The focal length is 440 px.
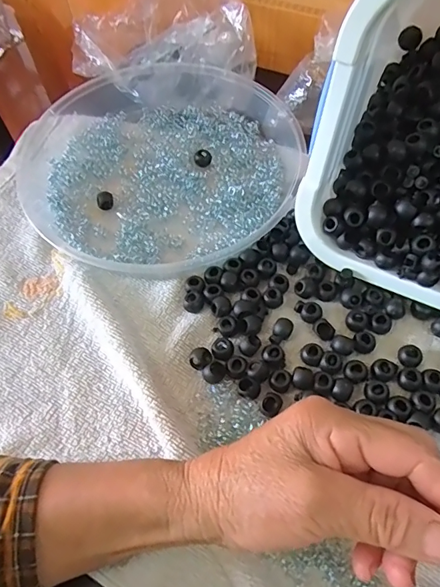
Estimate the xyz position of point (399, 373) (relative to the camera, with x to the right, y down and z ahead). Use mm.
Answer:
(120, 54, 297)

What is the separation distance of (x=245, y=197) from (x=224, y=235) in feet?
0.139

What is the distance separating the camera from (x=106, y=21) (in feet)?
1.695

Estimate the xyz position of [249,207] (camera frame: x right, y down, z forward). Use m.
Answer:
(0.025, -0.073, 0.375)

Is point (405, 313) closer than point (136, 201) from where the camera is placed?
Yes

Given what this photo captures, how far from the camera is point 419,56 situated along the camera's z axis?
0.322 metres

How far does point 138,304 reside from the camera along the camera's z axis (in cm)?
33.8

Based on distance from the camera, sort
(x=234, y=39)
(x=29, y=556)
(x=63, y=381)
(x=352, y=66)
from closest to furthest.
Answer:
(x=29, y=556) → (x=352, y=66) → (x=63, y=381) → (x=234, y=39)

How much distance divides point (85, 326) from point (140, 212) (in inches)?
4.33

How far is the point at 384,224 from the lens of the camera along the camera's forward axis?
306 mm

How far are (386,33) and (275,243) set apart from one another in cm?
16.8

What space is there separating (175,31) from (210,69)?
1.92 inches

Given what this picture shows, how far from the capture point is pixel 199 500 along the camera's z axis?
203 millimetres

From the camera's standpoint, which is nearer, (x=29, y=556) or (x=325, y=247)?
(x=29, y=556)

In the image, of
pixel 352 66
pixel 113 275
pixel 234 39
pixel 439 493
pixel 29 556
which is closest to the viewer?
pixel 439 493

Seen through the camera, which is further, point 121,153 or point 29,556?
point 121,153

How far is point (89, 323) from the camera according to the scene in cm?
32.2

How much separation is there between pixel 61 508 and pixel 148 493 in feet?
0.137

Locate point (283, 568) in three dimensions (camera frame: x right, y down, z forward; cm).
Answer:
(3.5, 15.1, 24.4)

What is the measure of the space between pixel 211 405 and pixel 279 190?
0.193m

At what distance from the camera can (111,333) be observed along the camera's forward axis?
309mm

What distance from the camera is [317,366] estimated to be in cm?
30.0

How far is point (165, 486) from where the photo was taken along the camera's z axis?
0.687 feet
